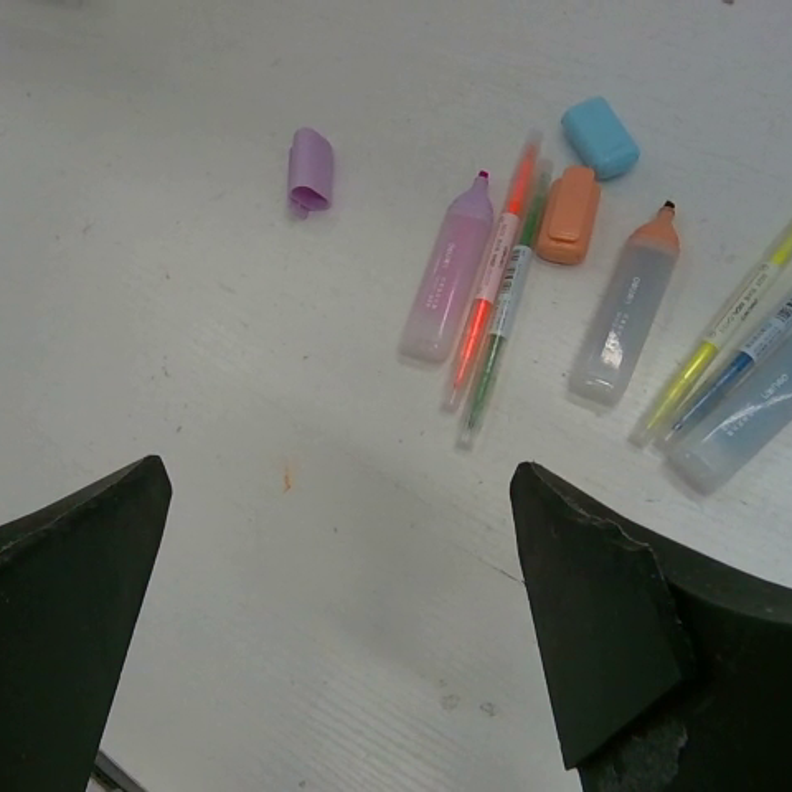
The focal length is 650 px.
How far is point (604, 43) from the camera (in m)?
0.347
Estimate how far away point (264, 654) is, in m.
0.279
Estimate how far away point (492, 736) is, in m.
0.252
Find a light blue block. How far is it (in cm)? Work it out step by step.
Position in the image: (598, 132)
Edge pixels: (578, 154), (621, 124)
Size in the image = sqrt((621 - 578)**2 + (154 - 124)**2) = 52 px
Physical size ~ 2.4 cm
Distance = focal length * physical size / size in the image = 650 * 2.4 / 52 = 30.0 cm
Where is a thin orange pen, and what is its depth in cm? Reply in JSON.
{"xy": [499, 251], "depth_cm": 30.9}
